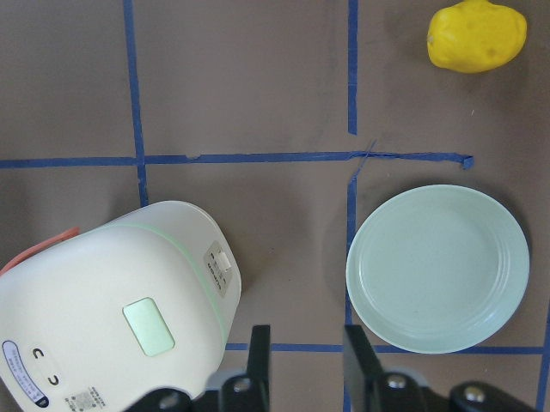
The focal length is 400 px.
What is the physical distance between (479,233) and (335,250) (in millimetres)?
157

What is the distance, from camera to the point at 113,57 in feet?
1.448

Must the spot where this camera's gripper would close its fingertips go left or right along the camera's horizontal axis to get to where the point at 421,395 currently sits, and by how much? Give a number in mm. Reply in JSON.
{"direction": "right", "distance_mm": 27}

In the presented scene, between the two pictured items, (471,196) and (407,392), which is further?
(471,196)

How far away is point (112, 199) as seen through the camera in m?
0.474

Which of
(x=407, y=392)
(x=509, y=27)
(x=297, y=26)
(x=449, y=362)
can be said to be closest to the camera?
(x=407, y=392)

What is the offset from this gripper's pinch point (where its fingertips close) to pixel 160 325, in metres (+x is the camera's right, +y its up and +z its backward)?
(-0.098, -0.031, -0.136)

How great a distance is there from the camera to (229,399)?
107 mm

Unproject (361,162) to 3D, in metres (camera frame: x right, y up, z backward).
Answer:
(0.094, 0.048, -0.443)

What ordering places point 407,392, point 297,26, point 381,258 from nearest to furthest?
1. point 407,392
2. point 297,26
3. point 381,258

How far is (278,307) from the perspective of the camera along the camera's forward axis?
485 millimetres

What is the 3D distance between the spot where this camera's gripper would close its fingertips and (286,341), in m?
0.351

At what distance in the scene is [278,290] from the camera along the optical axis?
480mm

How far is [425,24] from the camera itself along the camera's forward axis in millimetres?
409

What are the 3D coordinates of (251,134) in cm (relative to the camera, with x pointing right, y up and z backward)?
(-2.8, 8.0, -44.6)

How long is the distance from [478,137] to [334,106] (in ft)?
0.515

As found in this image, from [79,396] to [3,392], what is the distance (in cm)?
35.1

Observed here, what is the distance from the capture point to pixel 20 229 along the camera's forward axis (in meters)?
0.496

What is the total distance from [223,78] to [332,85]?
0.118 meters

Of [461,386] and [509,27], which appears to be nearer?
[461,386]

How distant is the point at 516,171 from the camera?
432 millimetres

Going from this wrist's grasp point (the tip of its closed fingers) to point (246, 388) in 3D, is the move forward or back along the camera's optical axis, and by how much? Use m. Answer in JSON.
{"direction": "back", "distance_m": 0.049}

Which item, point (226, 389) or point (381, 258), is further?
point (381, 258)

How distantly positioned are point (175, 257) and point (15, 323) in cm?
13.1

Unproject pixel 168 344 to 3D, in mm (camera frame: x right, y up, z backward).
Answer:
(-81, -104, -298)

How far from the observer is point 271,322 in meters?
0.489

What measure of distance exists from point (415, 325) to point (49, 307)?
37.5 centimetres
